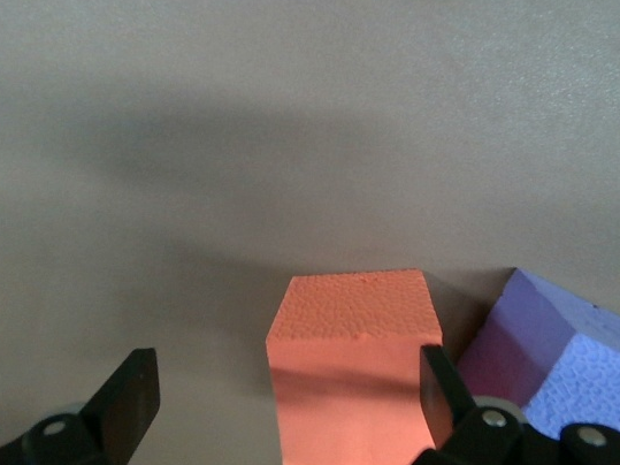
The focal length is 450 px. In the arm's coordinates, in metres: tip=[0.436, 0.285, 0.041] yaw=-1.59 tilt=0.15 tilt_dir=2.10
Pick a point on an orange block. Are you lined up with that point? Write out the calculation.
Orange block: at (347, 334)
Going straight down, the gripper lands at: (289, 353)
Offset right in the image ≈ 0.022 m
Offset up in the image ≈ 0.014 m
Image right, in the arm's axes = (cos(yaw), sin(yaw)) = (cos(-1.59), sin(-1.59)) = (-0.019, -1.000)
Image up, in the arm's axes = (-sin(yaw), cos(yaw)) = (1.000, -0.019)
Move = offset right × image right + offset up × image up = 0.022 × (-0.019, -1.000) + 0.014 × (1.000, -0.019) = (0.014, -0.022) m
Goal = tip + move = (0.436, 0.285) + (0.014, -0.022) = (0.450, 0.263) m
Distance to move = √(0.014² + (-0.022)²) = 0.026 m
Lined up (within 0.02 m)? 0.026 ≥ 0.02, so no
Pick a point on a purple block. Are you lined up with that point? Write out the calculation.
Purple block: at (552, 353)
Going straight down, the gripper lands at: (289, 353)
Offset right in the image ≈ 0.090 m
Offset up in the image ≈ 0.009 m
Image right, in the arm's axes = (cos(yaw), sin(yaw)) = (cos(-1.59), sin(-1.59)) = (-0.019, -1.000)
Image up, in the arm's axes = (-sin(yaw), cos(yaw)) = (1.000, -0.019)
Move = offset right × image right + offset up × image up = 0.090 × (-0.019, -1.000) + 0.009 × (1.000, -0.019) = (0.007, -0.090) m
Goal = tip + move = (0.436, 0.285) + (0.007, -0.090) = (0.443, 0.195) m
Distance to move = √(0.007² + (-0.090)²) = 0.090 m
Lined up (within 0.02 m)? 0.090 ≥ 0.02, so no
